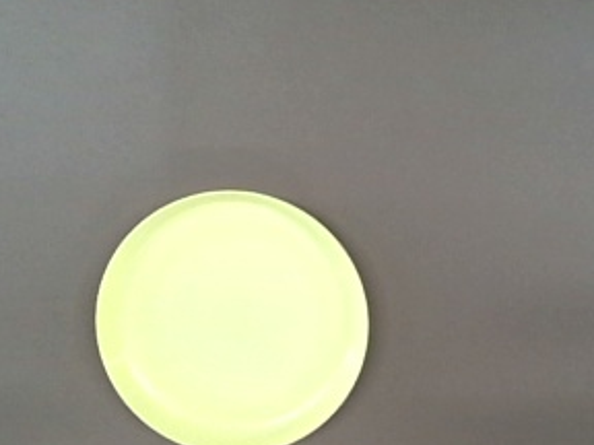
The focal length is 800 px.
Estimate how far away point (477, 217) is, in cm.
54.8
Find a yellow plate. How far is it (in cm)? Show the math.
Location: (232, 301)
Opposite edges: (95, 323), (368, 323)
Size in the image = 368 - 95 = 273 px
Real size ≈ 18.7 cm
Depth = focal length * real size / size in the image = 800 * 18.7 / 273 = 54.8 cm
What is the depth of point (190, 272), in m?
0.55
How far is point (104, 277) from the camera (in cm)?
53.8
